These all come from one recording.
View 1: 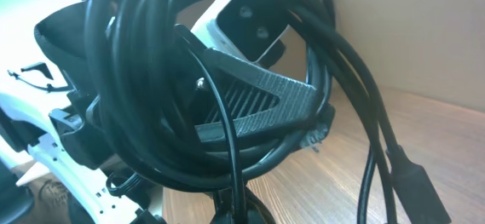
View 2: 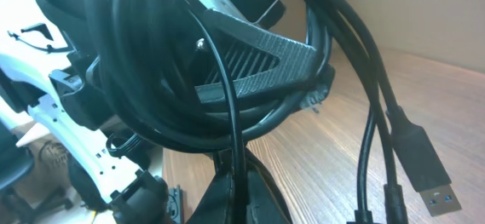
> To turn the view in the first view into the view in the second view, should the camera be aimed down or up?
down
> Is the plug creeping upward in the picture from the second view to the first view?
no
